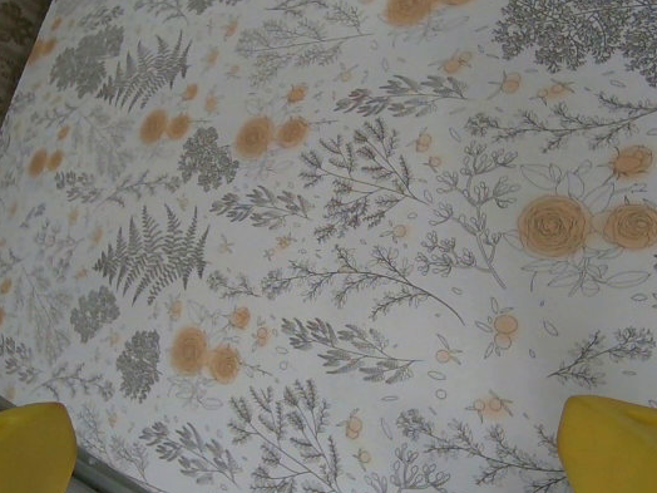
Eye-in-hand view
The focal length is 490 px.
How far back from the lens is the flower-patterned tablecloth seen at (320, 212)?
1) 131 mm
2) 267 mm
3) 187 mm
4) 381 mm
4)
How far back from the lens is the point at (48, 289)?
1) 318 mm
2) 530 mm
2)
How far back from the lens is the point at (435, 52)?
1) 979 mm
2) 370 mm
3) 1592 mm
4) 602 mm
2)
How far back from the lens is the point at (19, 383)?
1) 347 mm
2) 236 mm
3) 511 mm
4) 751 mm
3)
How far back from the lens is the point at (569, 29)?
1) 41 mm
2) 82 mm
3) 324 mm
4) 163 mm
3)
How far back from the lens is the point at (374, 174)?
1) 367 mm
2) 179 mm
1)
When you look at this photo, can you tell me which of the two, the point at (31, 235) or the point at (529, 80), is positioned farther away from the camera that took it?
1) the point at (31, 235)
2) the point at (529, 80)
1)
Distance, the flower-patterned tablecloth seen at (320, 212) to the point at (31, 235)?
1) 406 mm
2) 130 mm
3) 229 mm
1)
